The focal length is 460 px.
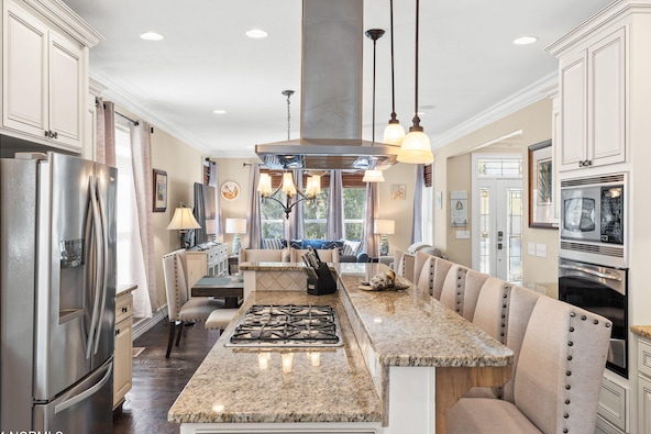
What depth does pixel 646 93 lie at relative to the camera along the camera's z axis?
7.49 ft

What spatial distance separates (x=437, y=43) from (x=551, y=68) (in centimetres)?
128

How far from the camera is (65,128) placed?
2.52 metres

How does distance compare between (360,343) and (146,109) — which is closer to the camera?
(360,343)

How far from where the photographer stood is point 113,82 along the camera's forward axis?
428 centimetres

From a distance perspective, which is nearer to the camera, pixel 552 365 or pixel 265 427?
pixel 265 427

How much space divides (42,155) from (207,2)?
1315 mm

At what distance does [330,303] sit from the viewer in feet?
9.28

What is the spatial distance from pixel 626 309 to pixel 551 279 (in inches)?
84.9

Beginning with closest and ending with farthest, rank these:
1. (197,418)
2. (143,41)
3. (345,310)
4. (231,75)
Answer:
(197,418) < (345,310) < (143,41) < (231,75)

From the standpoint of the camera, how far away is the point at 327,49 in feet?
8.00

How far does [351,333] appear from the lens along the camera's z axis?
82.4 inches

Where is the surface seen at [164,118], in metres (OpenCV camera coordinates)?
(-2.07, -1.27, 5.87)

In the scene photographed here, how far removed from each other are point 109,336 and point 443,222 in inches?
222

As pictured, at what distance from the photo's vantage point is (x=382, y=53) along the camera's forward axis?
3.58 metres

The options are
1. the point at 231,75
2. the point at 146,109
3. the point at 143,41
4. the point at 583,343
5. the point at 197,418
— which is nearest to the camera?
the point at 197,418

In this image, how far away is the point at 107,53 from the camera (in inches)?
139

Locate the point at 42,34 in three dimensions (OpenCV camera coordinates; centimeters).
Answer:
(-142, -92, 228)

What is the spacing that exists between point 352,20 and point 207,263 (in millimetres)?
4505

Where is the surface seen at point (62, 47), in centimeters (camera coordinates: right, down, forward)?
(-144, -92, 249)

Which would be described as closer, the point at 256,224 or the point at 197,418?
the point at 197,418

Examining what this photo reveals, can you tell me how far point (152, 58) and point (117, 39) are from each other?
426 mm

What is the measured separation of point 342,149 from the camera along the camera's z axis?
2245 mm
